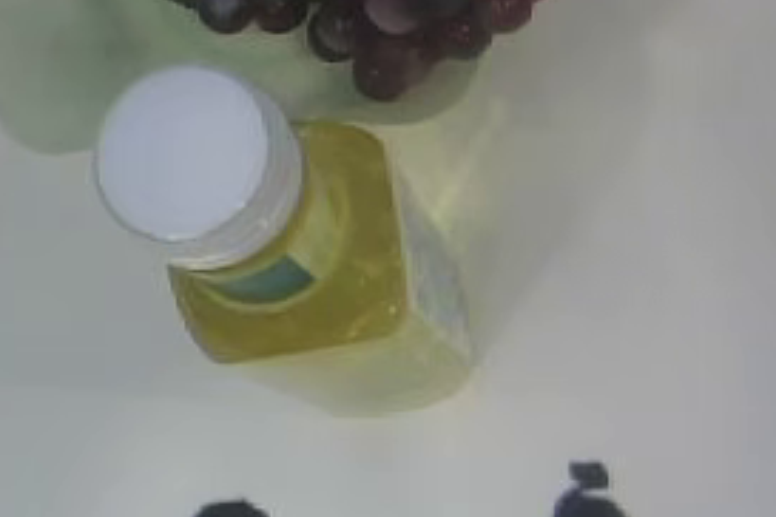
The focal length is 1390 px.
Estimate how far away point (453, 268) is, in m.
0.456
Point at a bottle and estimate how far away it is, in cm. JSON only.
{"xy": [311, 276], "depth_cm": 32.9}
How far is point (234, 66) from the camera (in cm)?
50.2
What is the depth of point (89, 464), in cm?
48.7
